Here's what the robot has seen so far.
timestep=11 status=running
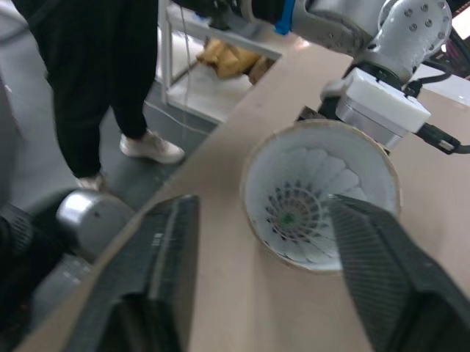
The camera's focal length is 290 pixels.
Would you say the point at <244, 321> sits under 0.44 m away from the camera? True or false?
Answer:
true
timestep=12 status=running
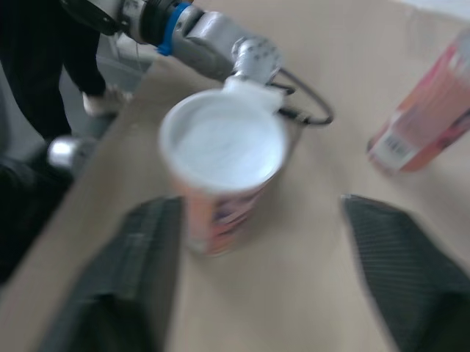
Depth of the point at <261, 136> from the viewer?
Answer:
0.156 m
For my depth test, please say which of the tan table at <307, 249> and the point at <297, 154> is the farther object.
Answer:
the point at <297, 154>
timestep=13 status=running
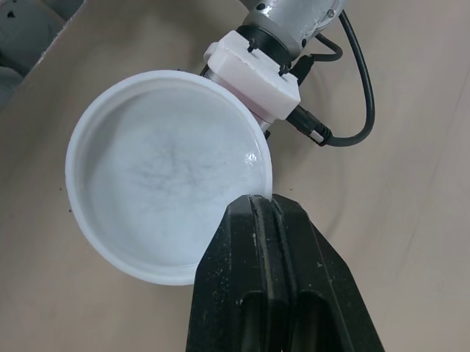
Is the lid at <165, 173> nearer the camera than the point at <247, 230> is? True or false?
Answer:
false
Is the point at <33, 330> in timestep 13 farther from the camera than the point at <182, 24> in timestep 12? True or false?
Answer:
false
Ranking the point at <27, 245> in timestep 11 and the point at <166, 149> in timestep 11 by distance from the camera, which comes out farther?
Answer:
the point at <166, 149> in timestep 11
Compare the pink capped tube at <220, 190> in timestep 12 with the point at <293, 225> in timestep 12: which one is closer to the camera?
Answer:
the pink capped tube at <220, 190> in timestep 12
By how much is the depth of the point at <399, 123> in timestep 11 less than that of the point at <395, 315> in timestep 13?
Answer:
0.111 m
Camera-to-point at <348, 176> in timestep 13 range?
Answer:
0.280 m
